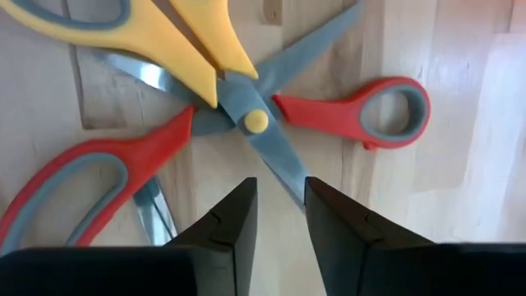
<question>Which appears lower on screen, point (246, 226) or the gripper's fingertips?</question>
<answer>point (246, 226)</answer>
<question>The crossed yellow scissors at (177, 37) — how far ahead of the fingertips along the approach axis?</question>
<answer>1.4 cm</answer>
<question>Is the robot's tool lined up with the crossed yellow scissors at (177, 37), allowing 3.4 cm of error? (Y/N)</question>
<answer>N</answer>
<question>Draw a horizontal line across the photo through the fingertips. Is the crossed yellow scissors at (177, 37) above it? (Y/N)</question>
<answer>Y</answer>
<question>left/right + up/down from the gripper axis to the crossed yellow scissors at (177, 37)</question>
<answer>4.2 cm to the left, 5.9 cm up</answer>
